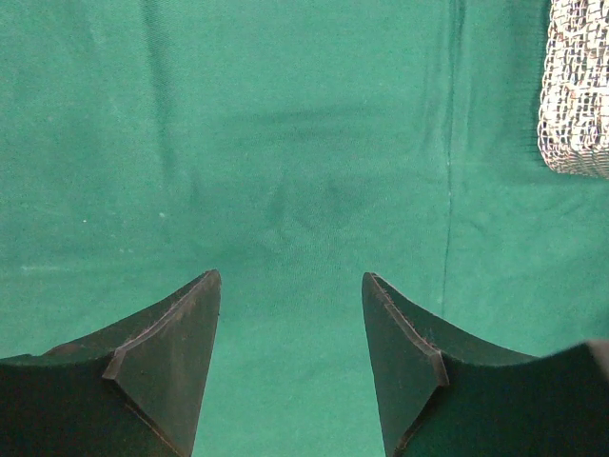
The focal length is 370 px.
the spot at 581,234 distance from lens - 0.28 metres
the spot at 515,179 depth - 0.26 metres
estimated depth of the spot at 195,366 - 0.12 metres
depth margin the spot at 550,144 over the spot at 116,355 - 0.18 metres
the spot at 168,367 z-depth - 0.09 metres
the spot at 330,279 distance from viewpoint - 0.25 metres
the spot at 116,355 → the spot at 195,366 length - 0.05 metres
